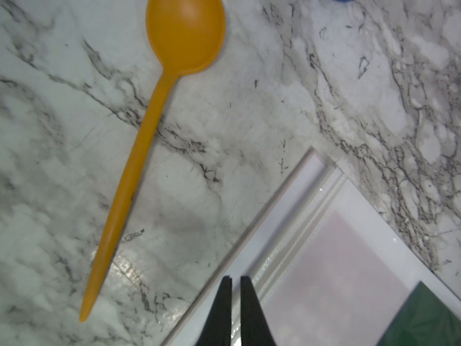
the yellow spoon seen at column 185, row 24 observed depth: 10.2 cm
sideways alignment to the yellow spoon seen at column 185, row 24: 2.5 cm to the left
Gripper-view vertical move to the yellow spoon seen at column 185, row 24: up
